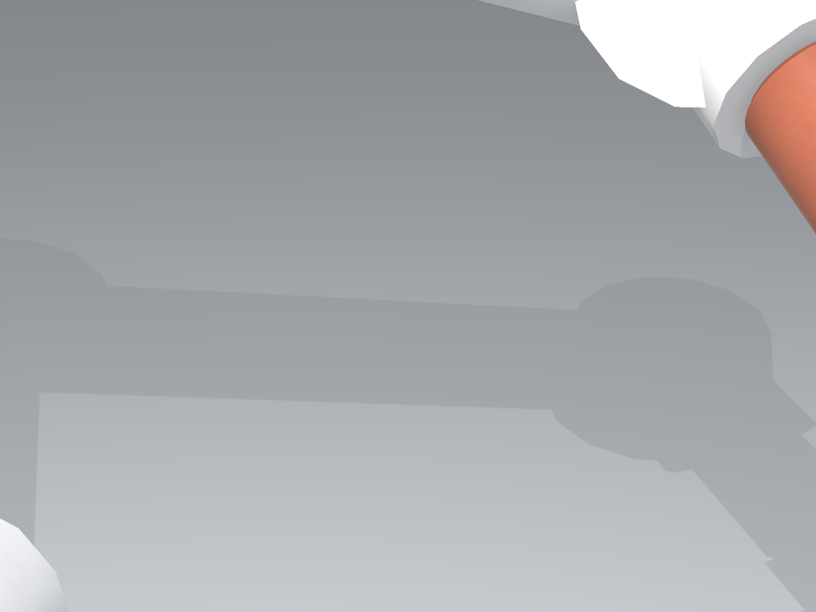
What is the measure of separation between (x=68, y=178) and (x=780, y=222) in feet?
3.000

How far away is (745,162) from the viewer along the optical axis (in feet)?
6.565

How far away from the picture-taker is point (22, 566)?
1.881ft

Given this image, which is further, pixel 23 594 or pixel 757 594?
pixel 757 594

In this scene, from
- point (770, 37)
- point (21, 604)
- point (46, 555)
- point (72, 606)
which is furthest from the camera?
point (46, 555)

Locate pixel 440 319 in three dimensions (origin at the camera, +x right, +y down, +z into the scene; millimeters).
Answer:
(30, 13, 1348)

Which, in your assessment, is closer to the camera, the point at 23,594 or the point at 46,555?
the point at 23,594

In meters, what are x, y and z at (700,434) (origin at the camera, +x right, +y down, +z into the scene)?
(0.216, 0.095, 1.081)

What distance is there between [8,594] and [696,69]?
322 millimetres

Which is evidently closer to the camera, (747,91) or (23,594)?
(747,91)

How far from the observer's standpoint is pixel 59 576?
878 mm

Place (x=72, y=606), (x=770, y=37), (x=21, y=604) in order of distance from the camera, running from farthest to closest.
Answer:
(x=72, y=606) → (x=21, y=604) → (x=770, y=37)

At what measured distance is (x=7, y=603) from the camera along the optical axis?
555 mm

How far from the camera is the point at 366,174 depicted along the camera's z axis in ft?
6.390

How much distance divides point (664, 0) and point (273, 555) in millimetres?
494

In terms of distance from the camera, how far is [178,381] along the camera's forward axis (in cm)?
119.8

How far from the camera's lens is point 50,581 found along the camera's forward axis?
0.582 meters

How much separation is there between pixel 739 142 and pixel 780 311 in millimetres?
850

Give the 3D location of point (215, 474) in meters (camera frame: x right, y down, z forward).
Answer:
(-0.134, 0.117, 1.019)

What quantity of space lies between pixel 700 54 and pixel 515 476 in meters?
0.533

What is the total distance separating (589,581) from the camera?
0.867 metres

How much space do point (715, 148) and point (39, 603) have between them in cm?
166.8

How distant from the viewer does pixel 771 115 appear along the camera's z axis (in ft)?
1.676
